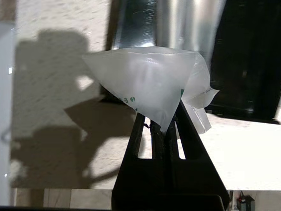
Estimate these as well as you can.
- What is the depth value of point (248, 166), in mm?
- 300 millimetres
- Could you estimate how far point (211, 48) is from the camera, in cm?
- 26.3 centimetres
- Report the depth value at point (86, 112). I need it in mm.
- 247 millimetres
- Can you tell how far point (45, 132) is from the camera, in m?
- 0.242 metres
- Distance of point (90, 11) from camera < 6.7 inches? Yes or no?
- No
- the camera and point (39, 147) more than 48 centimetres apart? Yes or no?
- No
